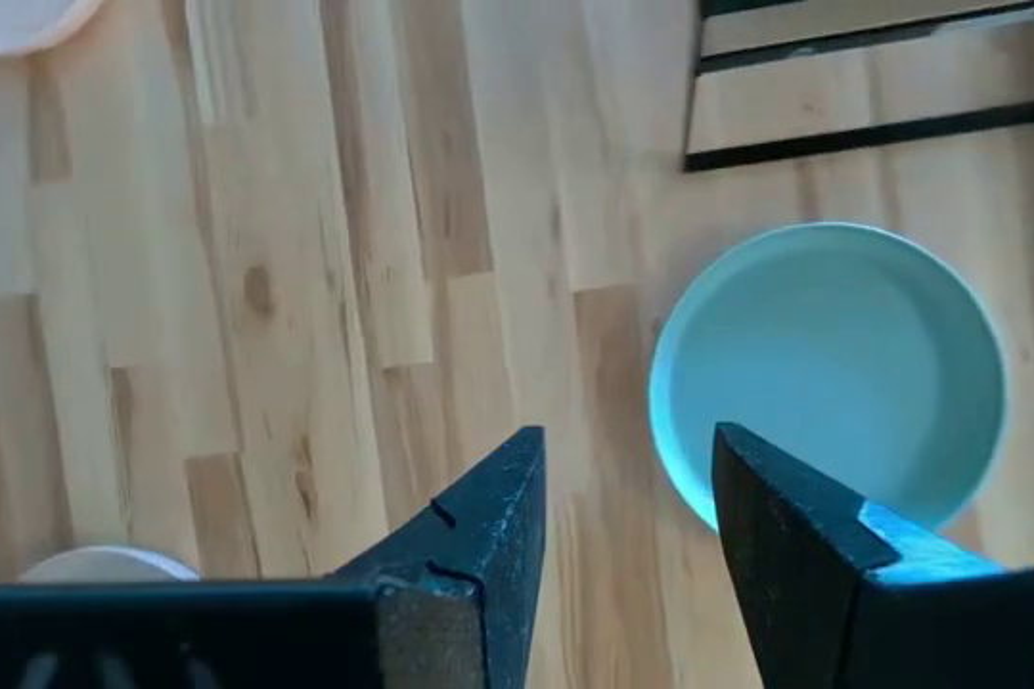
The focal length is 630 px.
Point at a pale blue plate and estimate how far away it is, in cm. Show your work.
Location: (828, 347)
Endpoints: (650, 376), (1004, 376)
Size in the image = 1004 - 650 = 354 px
Real size ≈ 18.6 cm
Depth = focal length × real size / size in the image = 630 × 18.6 / 354 = 33.1 cm
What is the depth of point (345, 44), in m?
0.377
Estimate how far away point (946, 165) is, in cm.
34.1
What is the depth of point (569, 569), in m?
0.375
